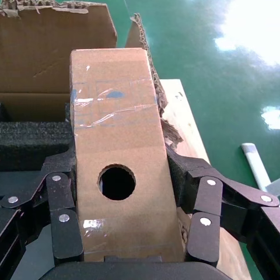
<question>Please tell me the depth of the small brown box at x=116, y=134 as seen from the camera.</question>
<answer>about 14.1 cm</answer>
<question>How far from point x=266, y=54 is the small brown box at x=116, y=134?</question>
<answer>about 191.6 cm</answer>
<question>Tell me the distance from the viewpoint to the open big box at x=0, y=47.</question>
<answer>about 29.8 cm</answer>
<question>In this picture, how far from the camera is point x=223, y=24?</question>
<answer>about 182.9 cm</answer>
